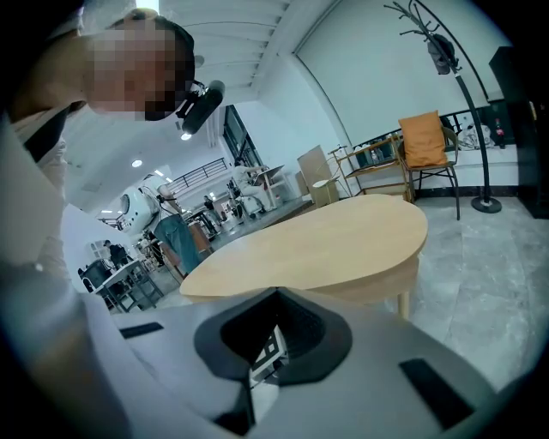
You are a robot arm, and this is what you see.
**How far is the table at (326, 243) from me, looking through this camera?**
It's about 0.33m away.

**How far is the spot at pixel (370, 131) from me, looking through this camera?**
Depth: 1.20m.

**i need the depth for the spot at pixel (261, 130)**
Maybe 2.70m.

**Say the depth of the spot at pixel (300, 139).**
Around 1.96m.

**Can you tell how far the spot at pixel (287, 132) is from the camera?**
2.10m from the camera.

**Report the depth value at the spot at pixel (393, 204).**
0.33m or so.

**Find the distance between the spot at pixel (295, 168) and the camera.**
2.46m.

